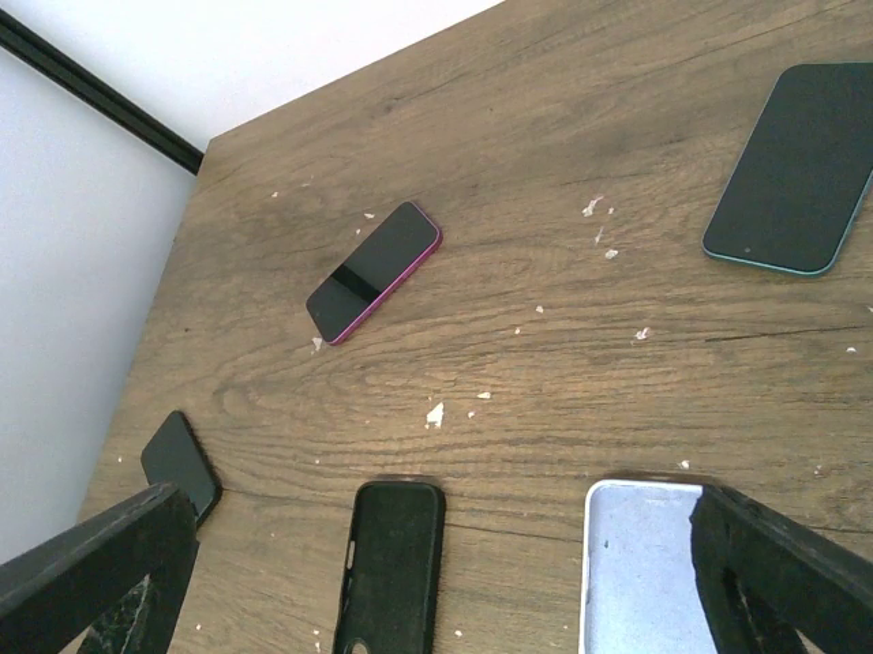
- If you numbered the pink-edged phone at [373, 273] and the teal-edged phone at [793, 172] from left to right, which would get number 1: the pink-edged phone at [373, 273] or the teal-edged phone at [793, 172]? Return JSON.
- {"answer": "the pink-edged phone"}
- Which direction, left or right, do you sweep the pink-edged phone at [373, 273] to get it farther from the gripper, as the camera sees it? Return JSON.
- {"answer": "left"}
